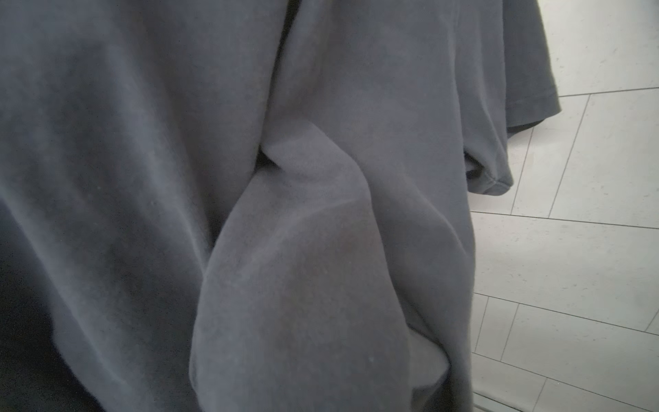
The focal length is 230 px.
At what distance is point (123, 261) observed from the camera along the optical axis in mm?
63

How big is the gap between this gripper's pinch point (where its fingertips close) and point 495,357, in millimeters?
435

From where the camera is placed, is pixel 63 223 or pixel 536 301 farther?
pixel 536 301

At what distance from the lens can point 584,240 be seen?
273mm

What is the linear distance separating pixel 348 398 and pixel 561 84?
1.117ft

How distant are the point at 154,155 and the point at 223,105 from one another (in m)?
0.022

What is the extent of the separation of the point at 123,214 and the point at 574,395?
57.4 cm

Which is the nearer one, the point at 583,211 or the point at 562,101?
the point at 562,101

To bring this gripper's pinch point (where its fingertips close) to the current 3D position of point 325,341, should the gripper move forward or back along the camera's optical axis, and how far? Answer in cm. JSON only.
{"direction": "back", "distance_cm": 3.9}

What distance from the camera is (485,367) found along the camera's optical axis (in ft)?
1.282

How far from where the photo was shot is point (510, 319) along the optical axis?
345mm

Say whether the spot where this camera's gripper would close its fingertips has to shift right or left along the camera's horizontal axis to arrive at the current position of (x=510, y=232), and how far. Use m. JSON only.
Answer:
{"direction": "right", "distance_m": 0.250}

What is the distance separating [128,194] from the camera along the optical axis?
0.061m

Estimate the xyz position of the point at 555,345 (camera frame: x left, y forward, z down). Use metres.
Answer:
(-0.340, 0.331, 0.169)

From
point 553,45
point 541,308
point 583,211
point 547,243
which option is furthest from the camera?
point 541,308

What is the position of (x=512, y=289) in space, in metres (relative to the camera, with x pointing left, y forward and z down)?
(-0.275, 0.328, 0.094)

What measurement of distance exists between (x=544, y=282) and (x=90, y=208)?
0.444 metres

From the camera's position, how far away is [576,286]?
0.294 m

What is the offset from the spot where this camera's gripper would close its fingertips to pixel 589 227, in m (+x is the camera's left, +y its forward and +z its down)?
(-0.312, 0.171, -0.042)

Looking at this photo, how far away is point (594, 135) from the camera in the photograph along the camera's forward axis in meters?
0.238

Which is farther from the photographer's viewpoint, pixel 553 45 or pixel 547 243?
pixel 547 243

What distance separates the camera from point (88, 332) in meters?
0.062

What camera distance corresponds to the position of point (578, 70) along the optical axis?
0.225 metres

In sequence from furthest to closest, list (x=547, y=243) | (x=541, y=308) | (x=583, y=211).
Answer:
(x=541, y=308)
(x=547, y=243)
(x=583, y=211)

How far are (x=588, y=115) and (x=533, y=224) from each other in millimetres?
117

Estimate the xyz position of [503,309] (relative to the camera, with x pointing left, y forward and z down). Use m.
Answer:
(-0.275, 0.343, 0.125)

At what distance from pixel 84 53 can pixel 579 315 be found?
495 millimetres
